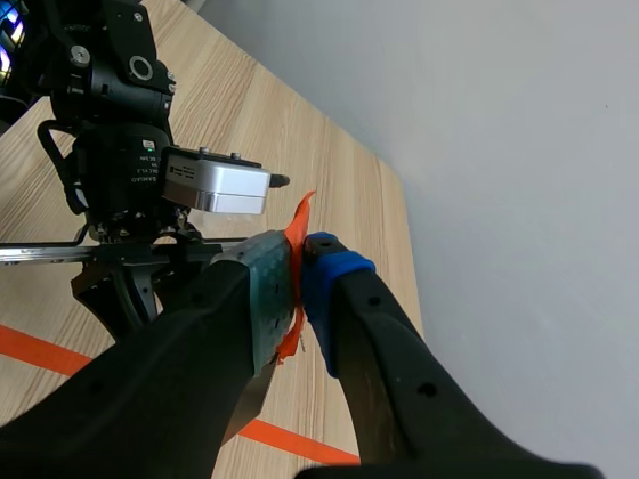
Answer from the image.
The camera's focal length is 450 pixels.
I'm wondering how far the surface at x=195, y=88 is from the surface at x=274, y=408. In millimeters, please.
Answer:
473
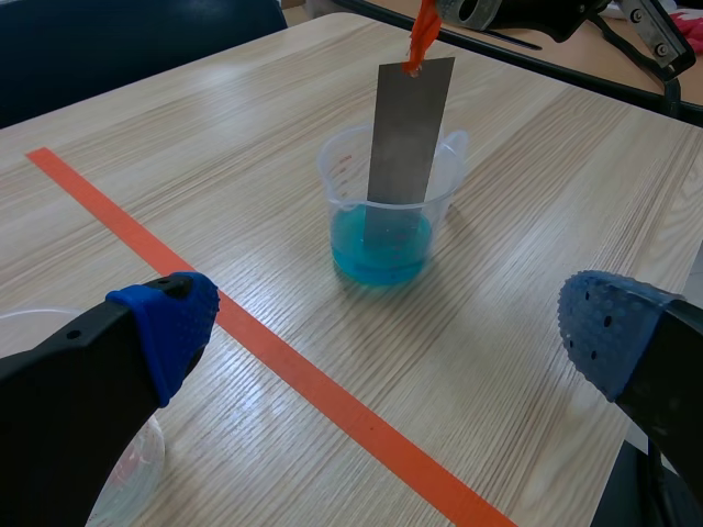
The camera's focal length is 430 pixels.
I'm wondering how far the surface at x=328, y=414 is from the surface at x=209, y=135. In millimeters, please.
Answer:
326
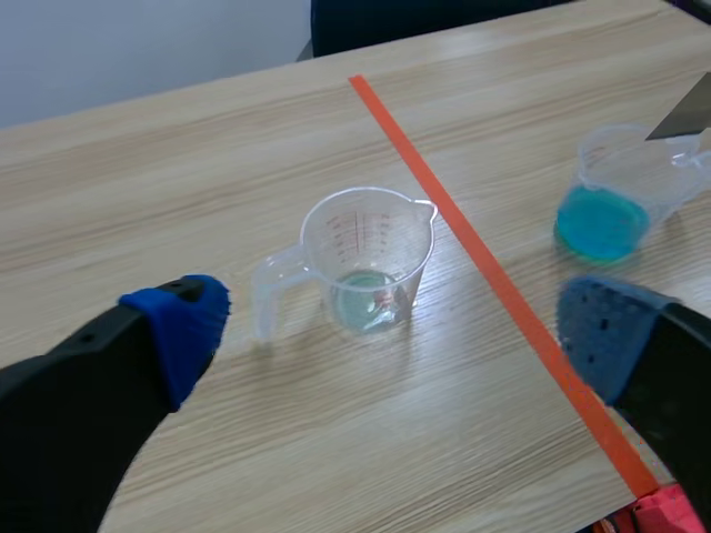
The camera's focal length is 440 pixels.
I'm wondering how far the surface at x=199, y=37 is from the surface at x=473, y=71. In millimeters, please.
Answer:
741
